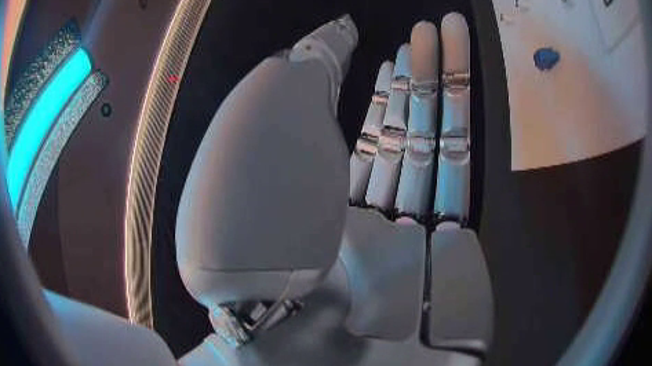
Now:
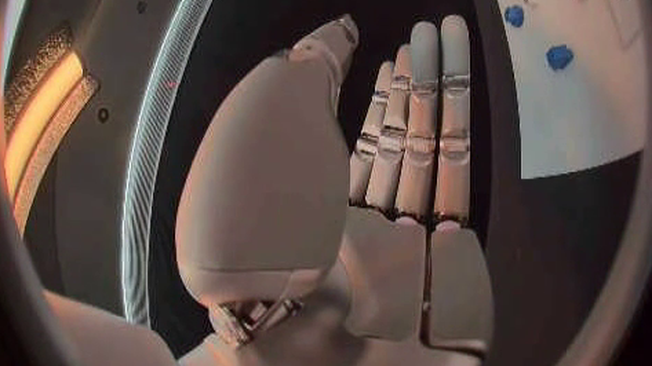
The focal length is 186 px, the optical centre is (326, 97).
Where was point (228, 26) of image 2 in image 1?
[229, 22]
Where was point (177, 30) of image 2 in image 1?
[178, 26]
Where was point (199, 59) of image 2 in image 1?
[200, 55]
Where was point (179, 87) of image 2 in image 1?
[181, 84]
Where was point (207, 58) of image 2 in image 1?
[208, 54]
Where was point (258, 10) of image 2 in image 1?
[259, 6]
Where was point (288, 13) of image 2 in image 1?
[289, 9]
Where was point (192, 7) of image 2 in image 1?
[193, 3]
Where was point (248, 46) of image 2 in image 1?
[250, 42]
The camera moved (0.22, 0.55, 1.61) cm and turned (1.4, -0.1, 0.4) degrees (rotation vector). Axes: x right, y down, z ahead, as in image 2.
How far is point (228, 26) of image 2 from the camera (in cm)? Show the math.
Same point in image 1: (229, 22)
Lens distortion: too large to triangulate
Depth by eye: about 96.4 cm
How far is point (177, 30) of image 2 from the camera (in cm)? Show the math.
Same point in image 1: (178, 26)
Lens distortion: too large to triangulate
Depth by eye: about 96.9 cm
